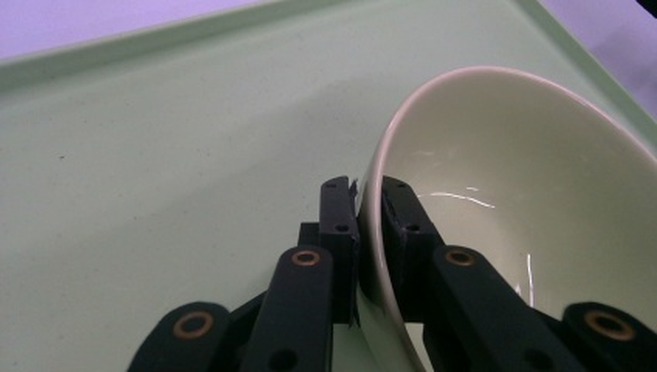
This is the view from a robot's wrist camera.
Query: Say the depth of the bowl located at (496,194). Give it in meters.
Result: approximately 0.150 m
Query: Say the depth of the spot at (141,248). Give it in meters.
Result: approximately 0.115 m
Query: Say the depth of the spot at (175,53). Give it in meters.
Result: approximately 0.150 m
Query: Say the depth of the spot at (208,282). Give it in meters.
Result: approximately 0.118 m
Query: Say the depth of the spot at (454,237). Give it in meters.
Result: approximately 0.146 m
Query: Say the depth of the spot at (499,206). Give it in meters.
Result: approximately 0.152 m
